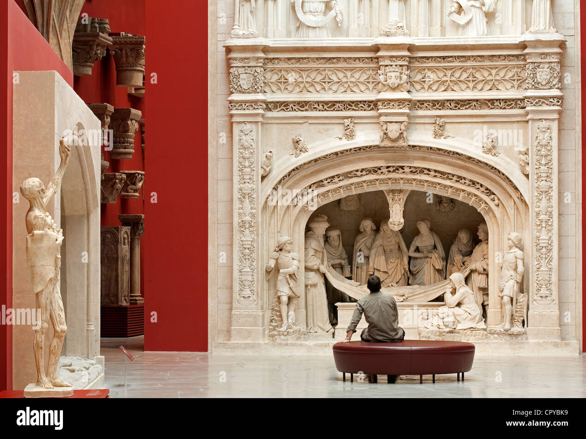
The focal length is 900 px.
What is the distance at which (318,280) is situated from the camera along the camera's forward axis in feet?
48.6

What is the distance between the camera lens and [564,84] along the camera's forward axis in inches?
557

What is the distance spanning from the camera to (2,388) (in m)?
7.89

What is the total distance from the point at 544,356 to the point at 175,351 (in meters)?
5.76

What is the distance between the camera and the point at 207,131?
14491 millimetres

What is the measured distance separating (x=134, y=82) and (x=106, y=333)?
17.8 feet

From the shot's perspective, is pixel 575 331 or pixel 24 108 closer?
pixel 24 108

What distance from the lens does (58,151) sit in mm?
8600

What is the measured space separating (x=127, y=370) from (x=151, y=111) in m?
4.63

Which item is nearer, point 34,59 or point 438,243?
point 34,59

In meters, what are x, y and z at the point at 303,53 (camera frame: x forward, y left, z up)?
(14.30, -0.17, 2.65)

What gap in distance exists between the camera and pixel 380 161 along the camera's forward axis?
47.8 feet

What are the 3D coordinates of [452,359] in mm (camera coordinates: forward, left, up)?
(10025, -1786, -1568)

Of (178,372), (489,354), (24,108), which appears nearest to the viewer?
(24,108)

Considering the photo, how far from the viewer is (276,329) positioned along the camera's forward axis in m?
14.3

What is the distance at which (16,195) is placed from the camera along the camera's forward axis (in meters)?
8.22

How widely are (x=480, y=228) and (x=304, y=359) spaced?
390cm

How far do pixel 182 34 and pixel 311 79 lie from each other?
2243 mm

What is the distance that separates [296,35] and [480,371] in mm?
6215

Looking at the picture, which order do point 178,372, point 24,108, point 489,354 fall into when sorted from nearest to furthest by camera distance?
point 24,108
point 178,372
point 489,354

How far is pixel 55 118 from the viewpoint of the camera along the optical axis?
845 centimetres

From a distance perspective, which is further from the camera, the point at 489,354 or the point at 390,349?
the point at 489,354

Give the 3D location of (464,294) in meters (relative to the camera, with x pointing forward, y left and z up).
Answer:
(14.32, -2.73, -1.20)
